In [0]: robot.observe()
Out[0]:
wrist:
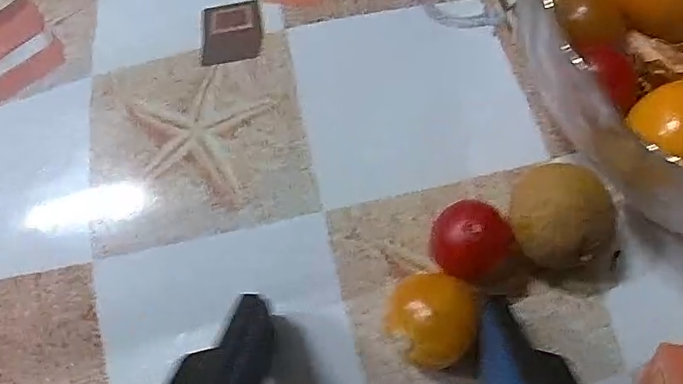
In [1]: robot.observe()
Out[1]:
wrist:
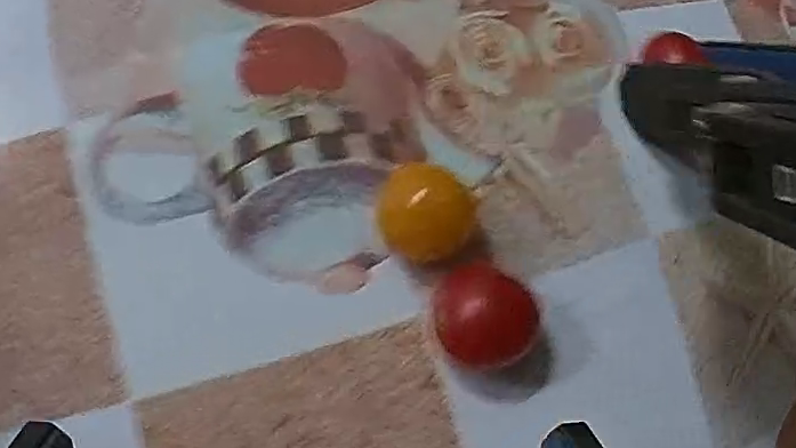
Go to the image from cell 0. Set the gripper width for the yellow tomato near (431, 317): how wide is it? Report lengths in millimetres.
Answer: about 21 mm
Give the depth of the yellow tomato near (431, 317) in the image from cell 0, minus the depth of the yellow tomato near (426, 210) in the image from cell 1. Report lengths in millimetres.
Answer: -34 mm
